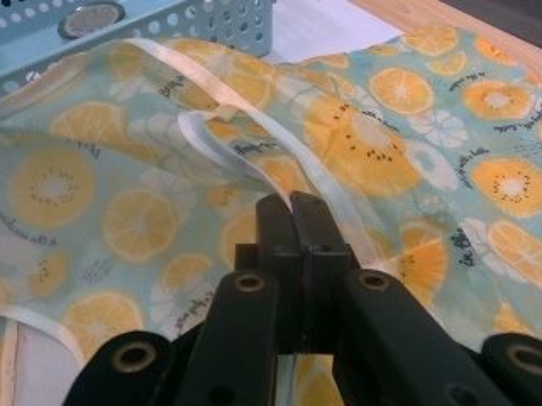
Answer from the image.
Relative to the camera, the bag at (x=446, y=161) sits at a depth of 10.2in.
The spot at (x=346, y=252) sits 3.2in from the camera.
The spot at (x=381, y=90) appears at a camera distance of 11.7in.
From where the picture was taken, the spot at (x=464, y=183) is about 9.8in away.
